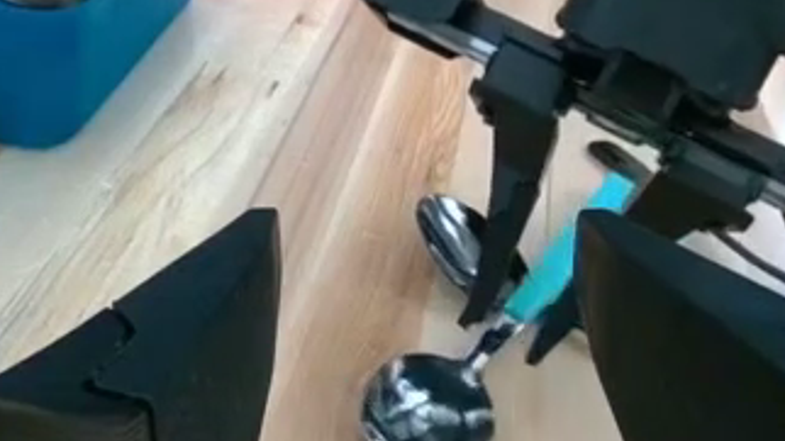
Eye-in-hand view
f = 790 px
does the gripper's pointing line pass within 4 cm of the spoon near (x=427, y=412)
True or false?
False.

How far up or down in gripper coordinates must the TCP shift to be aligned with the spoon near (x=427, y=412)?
10.2 cm down.

